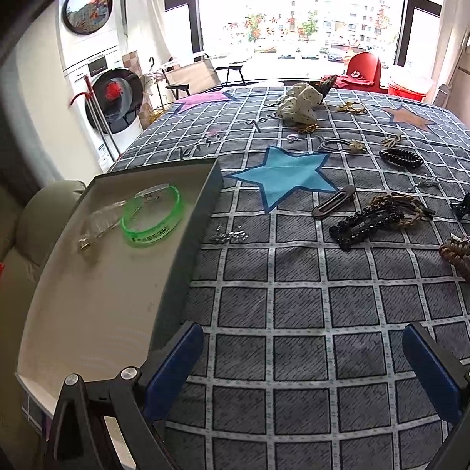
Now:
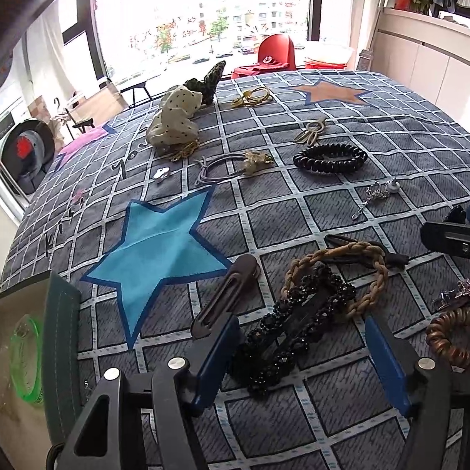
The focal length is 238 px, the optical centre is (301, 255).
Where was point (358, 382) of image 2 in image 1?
[399, 257]
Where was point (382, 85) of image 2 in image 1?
[447, 120]
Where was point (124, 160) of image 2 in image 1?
[256, 121]
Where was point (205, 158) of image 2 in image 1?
[324, 137]
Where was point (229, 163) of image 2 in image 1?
[339, 144]
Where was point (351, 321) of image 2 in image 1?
[399, 229]
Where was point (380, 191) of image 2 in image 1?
[427, 181]
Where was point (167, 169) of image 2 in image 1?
[296, 136]
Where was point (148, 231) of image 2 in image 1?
[284, 163]
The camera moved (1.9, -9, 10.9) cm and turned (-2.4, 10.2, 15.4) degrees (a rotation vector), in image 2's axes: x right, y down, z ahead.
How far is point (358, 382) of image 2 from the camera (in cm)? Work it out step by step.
Match in image 1: (399, 257)
Lens distortion: too large to triangulate
Depth ~ 10.7 cm
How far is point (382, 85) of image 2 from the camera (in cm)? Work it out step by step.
Match in image 1: (447, 120)
Lens distortion: too large to triangulate
Depth ~ 36.7 cm
